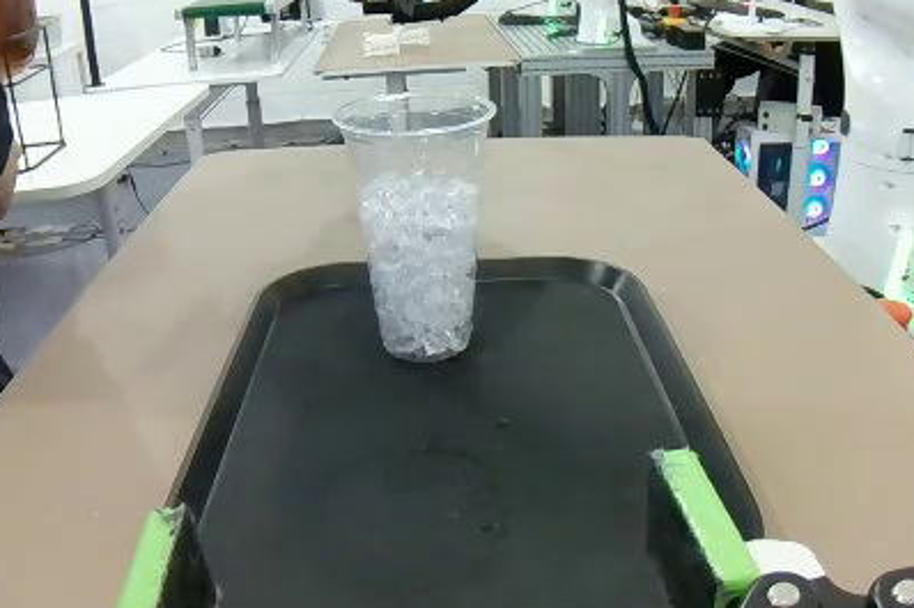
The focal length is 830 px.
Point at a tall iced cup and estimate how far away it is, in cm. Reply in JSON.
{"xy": [416, 143], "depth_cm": 42.4}
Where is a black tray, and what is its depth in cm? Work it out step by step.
Position in the image: (370, 492)
Edges: (192, 453), (723, 438)
Size in the image = √((723 - 192)² + (453 - 438)²) = 531 px
Real size ≈ 26.7 cm
Distance from the camera = focal length × real size / size in the image = 830 × 26.7 / 531 = 41.7 cm
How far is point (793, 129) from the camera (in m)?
2.46
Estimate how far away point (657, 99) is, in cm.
255.2
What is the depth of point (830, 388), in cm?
43.7
